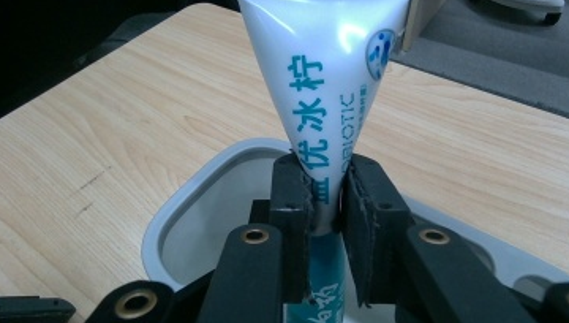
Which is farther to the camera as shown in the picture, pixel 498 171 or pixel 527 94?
pixel 527 94

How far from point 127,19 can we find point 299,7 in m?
1.636

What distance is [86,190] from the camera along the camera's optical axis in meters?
0.283

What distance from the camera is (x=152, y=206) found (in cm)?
26.8

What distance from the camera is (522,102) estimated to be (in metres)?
1.176

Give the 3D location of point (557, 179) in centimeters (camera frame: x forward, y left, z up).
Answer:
(26.2, -21.4, -1.4)

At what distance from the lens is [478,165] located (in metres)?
0.275

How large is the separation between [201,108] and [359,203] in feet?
0.929

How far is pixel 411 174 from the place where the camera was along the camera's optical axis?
10.76 inches

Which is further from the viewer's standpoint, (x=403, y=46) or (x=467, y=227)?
(x=403, y=46)

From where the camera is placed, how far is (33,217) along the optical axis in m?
0.270

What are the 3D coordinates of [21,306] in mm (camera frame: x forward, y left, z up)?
(195, 147, -81)

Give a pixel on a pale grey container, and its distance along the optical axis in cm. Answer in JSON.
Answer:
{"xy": [195, 208], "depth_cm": 14.7}

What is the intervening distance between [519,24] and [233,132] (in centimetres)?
167.0

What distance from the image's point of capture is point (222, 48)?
0.405m

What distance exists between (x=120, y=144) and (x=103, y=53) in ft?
4.607

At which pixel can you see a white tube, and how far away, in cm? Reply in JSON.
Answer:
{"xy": [324, 72], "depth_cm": 7.7}

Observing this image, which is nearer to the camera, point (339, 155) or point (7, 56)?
point (339, 155)

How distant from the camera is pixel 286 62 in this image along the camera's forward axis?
3.04 inches
